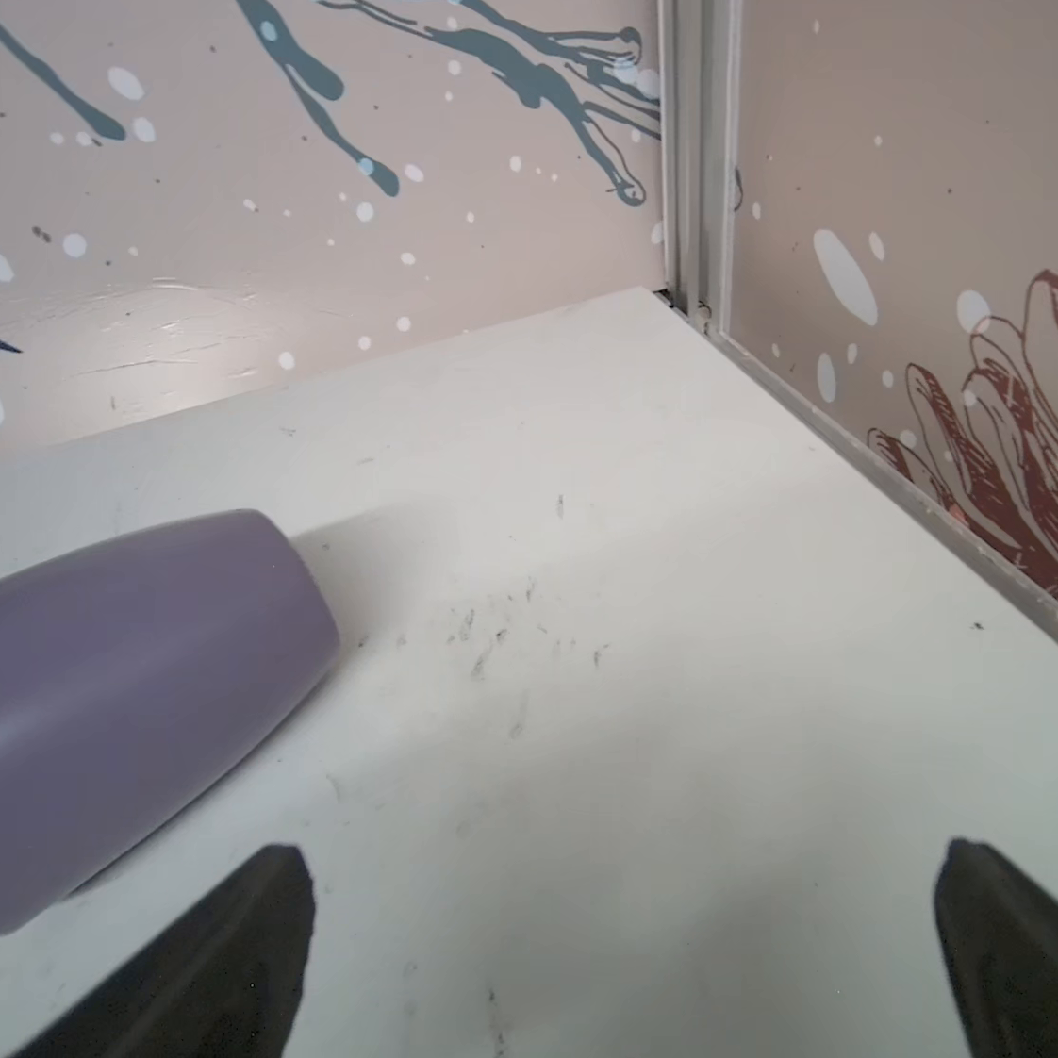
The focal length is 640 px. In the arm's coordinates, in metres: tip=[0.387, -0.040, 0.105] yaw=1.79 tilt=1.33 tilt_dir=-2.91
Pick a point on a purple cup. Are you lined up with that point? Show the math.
Purple cup: at (67, 704)
Spot straight below the gripper: (635, 1055)
Offset right in the picture: about -0.149 m
Offset up in the picture: about 0.058 m
Picture right, in the arm's axes = (cos(yaw), sin(yaw)) = (cos(1.79), sin(1.79)) = (-0.217, 0.976)
Picture up, in the arm's axes = (-sin(yaw), cos(yaw)) = (-0.976, -0.217)
Move = offset right * picture right + offset up * picture up = -0.149 * (-0.217, 0.976) + 0.058 * (-0.976, -0.217) = (-0.024, -0.158) m
Target = tip + move = (0.387, -0.040) + (-0.024, -0.158) = (0.363, -0.198) m
Length of the move = sqrt((-0.024)^2 + (-0.158)^2) = 0.160 m
Lined up (within 0.02 m)? 0.160 >= 0.02, so no
